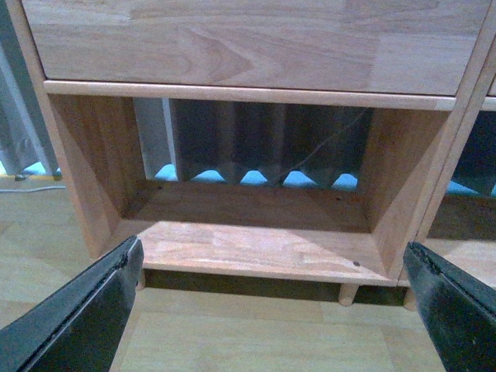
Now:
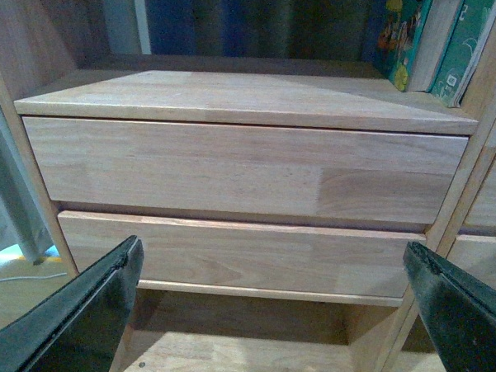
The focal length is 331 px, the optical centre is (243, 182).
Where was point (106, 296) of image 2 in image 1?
on the gripper
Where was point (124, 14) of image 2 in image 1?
hidden
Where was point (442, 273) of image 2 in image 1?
on the gripper
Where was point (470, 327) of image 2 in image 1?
on the gripper
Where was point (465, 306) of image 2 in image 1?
on the gripper
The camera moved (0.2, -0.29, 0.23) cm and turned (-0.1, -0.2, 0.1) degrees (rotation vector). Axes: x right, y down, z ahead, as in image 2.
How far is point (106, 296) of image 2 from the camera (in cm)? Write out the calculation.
Match in image 1: it moves with the camera, so can't triangulate
Depth ≈ 7.9 cm
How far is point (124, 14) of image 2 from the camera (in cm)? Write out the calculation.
Match in image 1: hidden, so can't triangulate
Depth ≈ 69.7 cm
